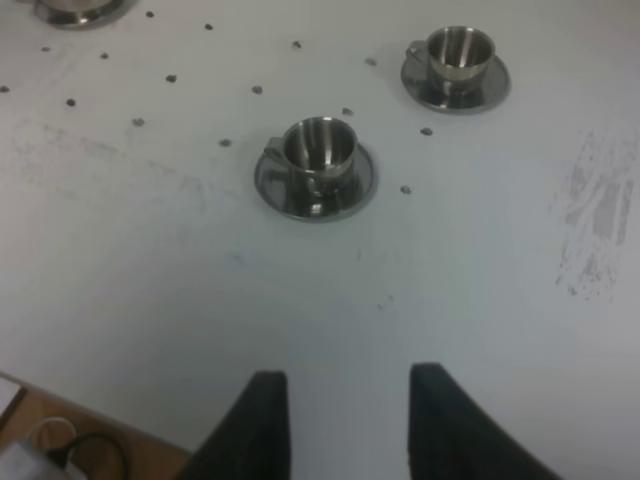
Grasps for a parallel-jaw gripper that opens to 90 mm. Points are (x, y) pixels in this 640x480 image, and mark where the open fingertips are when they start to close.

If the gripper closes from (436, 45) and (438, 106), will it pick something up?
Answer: Yes

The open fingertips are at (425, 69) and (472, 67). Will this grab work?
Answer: No

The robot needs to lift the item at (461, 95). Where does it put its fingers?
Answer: [[400, 74], [497, 63]]

